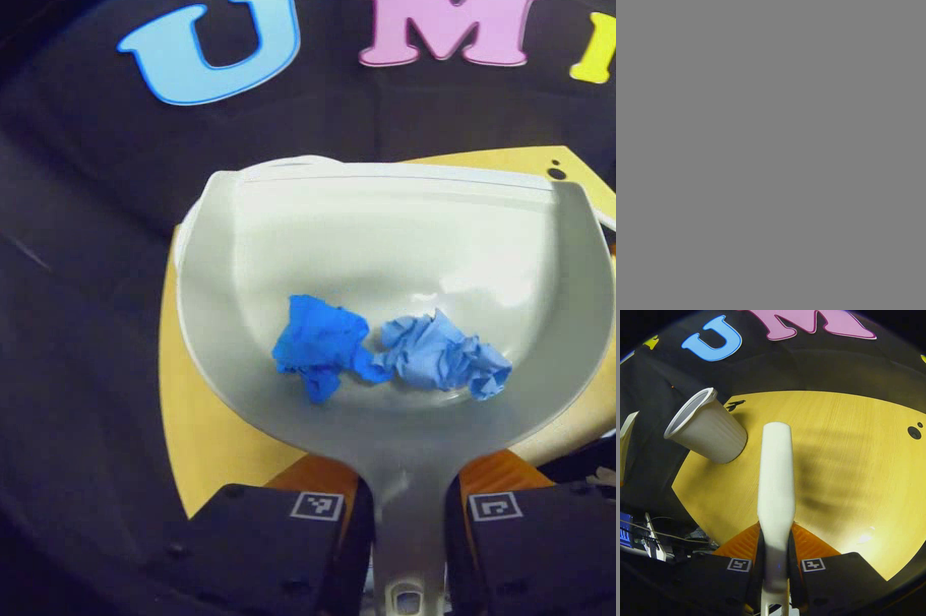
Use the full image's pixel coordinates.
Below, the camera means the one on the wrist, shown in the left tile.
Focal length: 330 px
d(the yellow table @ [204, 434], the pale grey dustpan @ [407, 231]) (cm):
47
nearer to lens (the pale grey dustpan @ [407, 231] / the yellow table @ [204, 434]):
pale grey dustpan
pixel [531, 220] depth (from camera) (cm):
14
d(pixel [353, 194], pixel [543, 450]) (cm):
46
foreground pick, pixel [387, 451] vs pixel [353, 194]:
pixel [387, 451]
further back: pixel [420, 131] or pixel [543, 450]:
pixel [420, 131]
